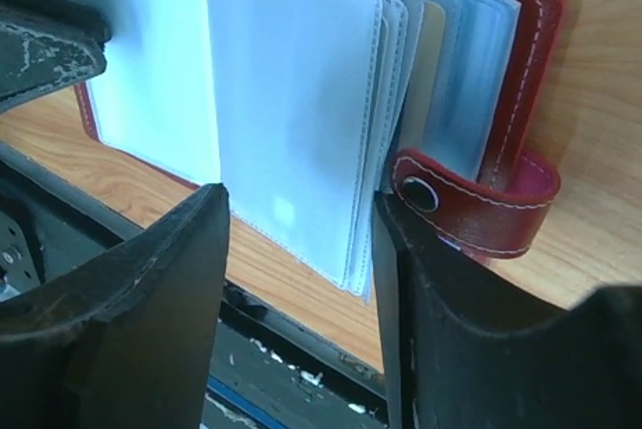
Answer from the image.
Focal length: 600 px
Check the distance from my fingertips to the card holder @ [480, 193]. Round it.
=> 5 centimeters
